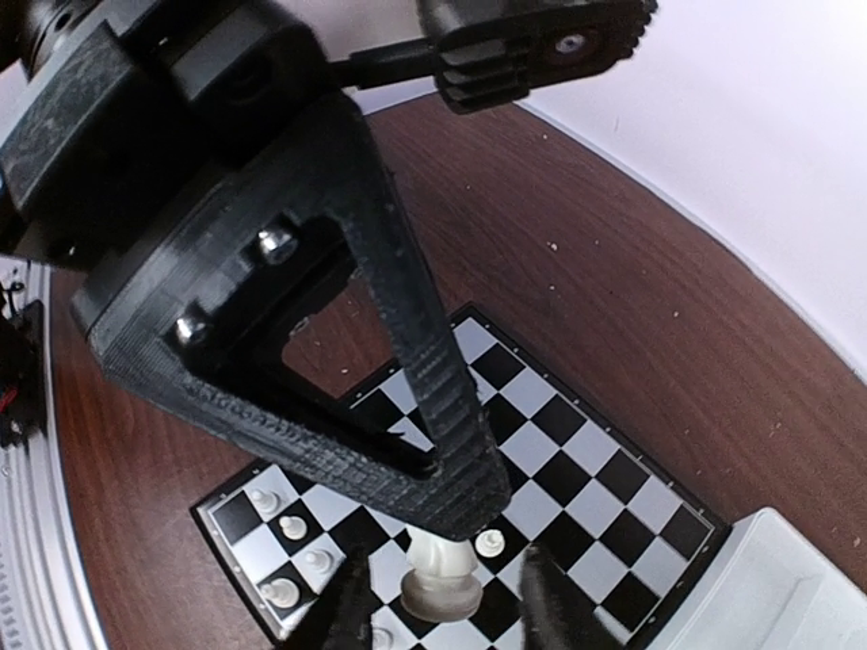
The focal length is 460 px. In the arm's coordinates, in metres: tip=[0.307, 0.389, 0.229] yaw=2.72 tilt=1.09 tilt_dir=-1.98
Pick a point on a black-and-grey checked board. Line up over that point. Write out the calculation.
Black-and-grey checked board: at (627, 534)
Going straight down, the gripper lands at: (447, 567)
Gap right in the image ≈ 0.119 m
Gap up in the image ≈ 0.041 m
Image right, in the arm's axes = (cos(yaw), sin(yaw)) = (cos(2.72), sin(2.72)) = (-0.912, 0.409)
Image up, in the arm's axes = (-sin(yaw), cos(yaw)) = (-0.409, -0.912)
Move = gap right × image right + gap up × image up = 0.119 × (-0.912, 0.409) + 0.041 × (-0.409, -0.912) = (-0.125, 0.011) m
New position = tip + move = (0.307, 0.389) + (-0.125, 0.011) = (0.182, 0.400) m
Distance to move = √((-0.125)² + 0.011²) = 0.125 m
Lined up to begin with (within 0.02 m)? 0.125 ≥ 0.02, so no
